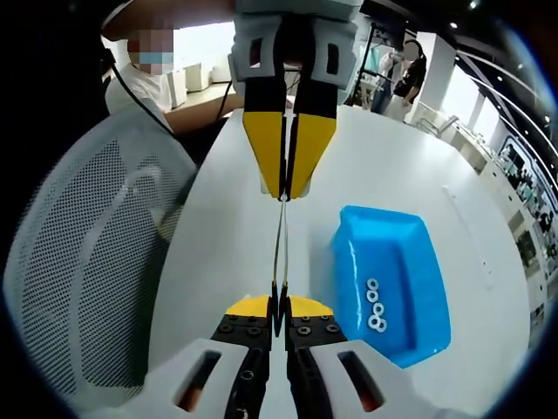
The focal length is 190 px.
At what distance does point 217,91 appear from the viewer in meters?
3.01

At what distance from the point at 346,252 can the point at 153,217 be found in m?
0.24

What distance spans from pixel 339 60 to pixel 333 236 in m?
0.19

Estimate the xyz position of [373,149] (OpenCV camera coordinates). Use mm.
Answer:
(227, -158, 393)

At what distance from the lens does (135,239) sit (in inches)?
6.91

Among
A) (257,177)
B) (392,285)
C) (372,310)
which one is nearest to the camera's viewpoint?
(372,310)

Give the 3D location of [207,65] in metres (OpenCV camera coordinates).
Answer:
(-1.602, -3.275, 2.839)

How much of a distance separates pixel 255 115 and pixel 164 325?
20.0 cm

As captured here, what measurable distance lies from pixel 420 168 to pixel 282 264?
0.45 m

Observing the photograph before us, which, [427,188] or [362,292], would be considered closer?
[362,292]

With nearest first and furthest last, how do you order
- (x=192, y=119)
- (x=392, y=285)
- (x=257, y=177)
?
1. (x=392, y=285)
2. (x=257, y=177)
3. (x=192, y=119)

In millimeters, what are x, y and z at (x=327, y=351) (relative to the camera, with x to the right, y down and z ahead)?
(17, 50, 53)

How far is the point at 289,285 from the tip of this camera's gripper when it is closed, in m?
0.06

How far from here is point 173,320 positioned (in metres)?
0.14

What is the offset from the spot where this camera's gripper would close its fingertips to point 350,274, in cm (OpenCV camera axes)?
(6.1, -0.6, 3.0)

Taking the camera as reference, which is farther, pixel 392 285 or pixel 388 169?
pixel 388 169

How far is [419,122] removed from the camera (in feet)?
4.64

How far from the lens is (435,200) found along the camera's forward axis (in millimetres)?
303

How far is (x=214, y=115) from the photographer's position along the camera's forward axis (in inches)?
17.78

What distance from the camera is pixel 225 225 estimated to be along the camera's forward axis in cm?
22.1

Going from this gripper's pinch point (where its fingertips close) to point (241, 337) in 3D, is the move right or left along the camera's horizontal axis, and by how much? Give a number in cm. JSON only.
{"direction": "left", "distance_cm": 2.0}

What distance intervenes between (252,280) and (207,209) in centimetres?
11.4

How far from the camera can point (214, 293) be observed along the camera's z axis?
0.547 ft

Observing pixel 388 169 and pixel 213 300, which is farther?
pixel 388 169

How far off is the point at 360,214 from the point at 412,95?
6.665 feet

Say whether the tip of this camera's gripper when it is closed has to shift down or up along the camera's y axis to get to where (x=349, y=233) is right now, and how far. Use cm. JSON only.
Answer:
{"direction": "up", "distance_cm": 4.3}

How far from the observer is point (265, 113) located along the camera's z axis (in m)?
0.08
